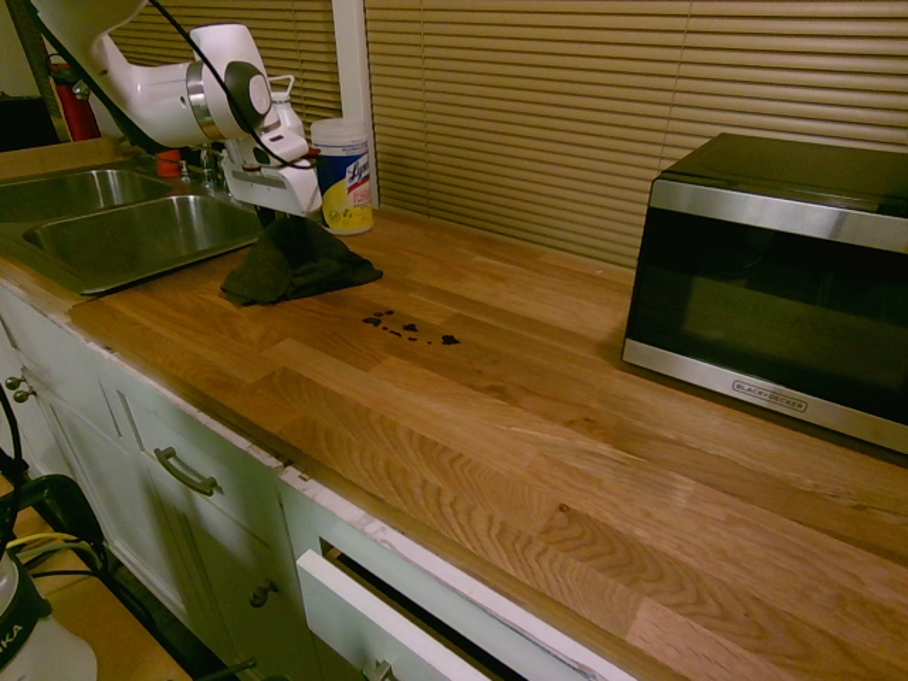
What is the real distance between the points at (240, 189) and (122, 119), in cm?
23.3
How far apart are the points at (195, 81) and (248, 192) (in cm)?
23.1
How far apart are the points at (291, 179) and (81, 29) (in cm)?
29.6
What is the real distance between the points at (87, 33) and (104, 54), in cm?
7.1
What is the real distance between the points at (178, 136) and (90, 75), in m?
0.11
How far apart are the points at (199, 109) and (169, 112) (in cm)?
3.6
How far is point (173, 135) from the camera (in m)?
0.69
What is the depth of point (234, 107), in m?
0.68
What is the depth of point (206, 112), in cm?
67.4
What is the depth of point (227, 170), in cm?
89.0
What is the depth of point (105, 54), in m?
0.60
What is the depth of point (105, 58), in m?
0.60
